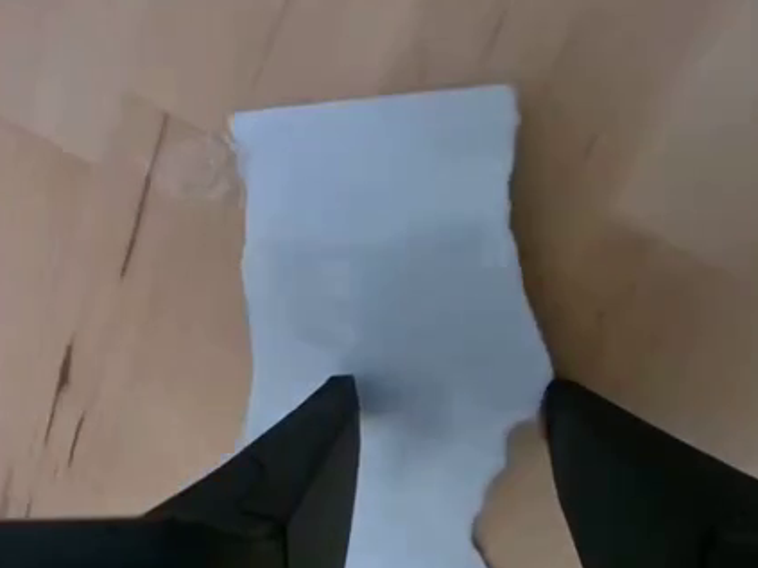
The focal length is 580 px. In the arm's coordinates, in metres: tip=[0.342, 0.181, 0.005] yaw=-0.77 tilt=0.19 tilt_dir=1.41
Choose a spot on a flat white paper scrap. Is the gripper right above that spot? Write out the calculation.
Flat white paper scrap: at (391, 321)
Spot straight below the gripper: (465, 410)
Gap right in the picture ≈ -0.014 m
Gap up in the picture ≈ 0.017 m
Picture right, in the arm's axes = (cos(yaw), sin(yaw)) = (cos(-0.77), sin(-0.77)) = (0.718, -0.696)
Picture up, in the arm's axes = (-sin(yaw), cos(yaw)) = (0.696, 0.718)
Move = gap right · picture right + gap up · picture up = -0.014 · (0.718, -0.696) + 0.017 · (0.696, 0.718) = (0.002, 0.022) m
Goal = tip + move = (0.342, 0.181) + (0.002, 0.022) = (0.344, 0.203) m
Distance to move = √(0.002² + 0.022²) = 0.022 m
Lined up (within 0.02 m)? 0.022 ≥ 0.02, so no
